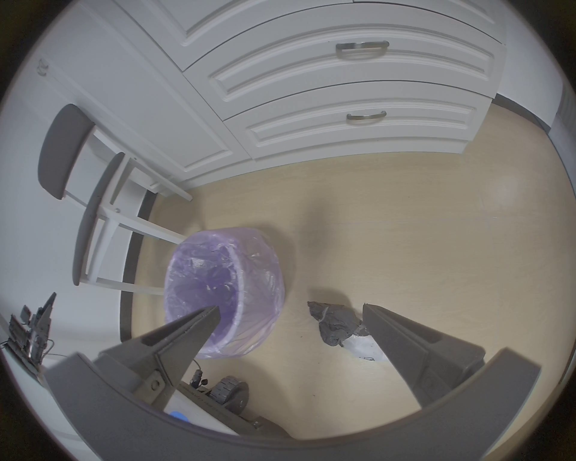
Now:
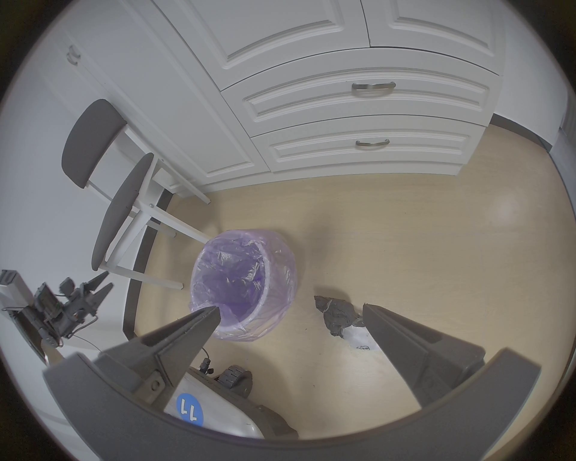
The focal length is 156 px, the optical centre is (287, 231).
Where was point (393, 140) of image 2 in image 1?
[390, 112]
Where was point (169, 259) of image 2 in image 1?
[156, 263]
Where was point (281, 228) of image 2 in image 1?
[267, 223]
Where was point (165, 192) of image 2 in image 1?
[147, 192]
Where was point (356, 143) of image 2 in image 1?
[347, 117]
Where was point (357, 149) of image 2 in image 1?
[349, 124]
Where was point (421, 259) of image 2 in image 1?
[429, 249]
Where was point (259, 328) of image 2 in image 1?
[240, 349]
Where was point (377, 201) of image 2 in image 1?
[376, 184]
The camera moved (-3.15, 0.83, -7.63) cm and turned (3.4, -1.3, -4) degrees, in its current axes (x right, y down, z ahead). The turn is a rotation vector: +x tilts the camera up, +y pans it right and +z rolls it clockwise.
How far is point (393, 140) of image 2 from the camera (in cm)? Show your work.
Match in image 1: (390, 112)
Lens distortion: too large to triangulate
Estimated depth ~ 39.0 cm
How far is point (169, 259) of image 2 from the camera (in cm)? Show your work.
Match in image 1: (156, 263)
Lens distortion: too large to triangulate
Estimated depth ~ 80.3 cm
